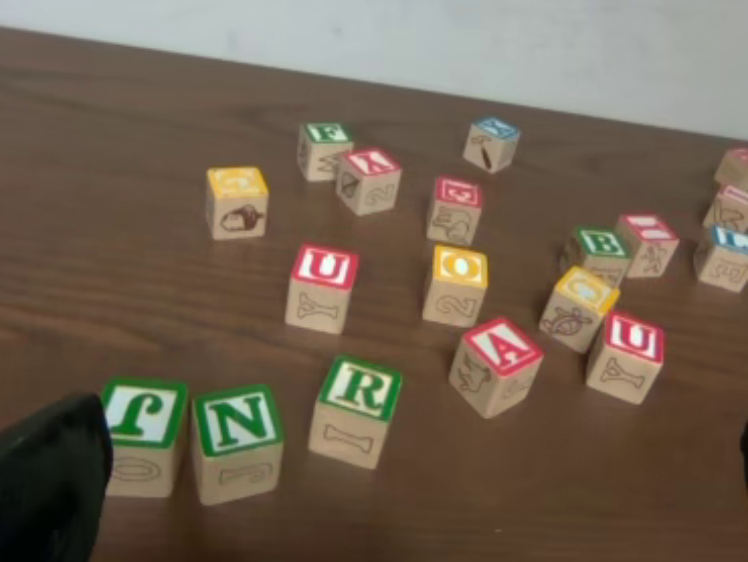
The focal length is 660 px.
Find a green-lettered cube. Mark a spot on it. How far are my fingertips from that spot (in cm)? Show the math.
Where the fingertips would meet: at (414, 431), depth: about 9.5 cm
Green-lettered cube: at (360, 389), depth: about 27.1 cm
Forward = object depth - fingertip depth = 27.1 - 9.5 = 17.6 cm
Right of the fingertips: about -2.4 cm
Down from the fingertips: about 4.5 cm
Straight-line distance = sqrt(forward^2 + right^2 + down^2) = sqrt(17.6^2 + (-2.4)^2 + 4.5^2) = 18.3 cm
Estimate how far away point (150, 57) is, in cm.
56.5
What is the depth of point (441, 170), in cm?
49.8
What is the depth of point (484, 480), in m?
0.282
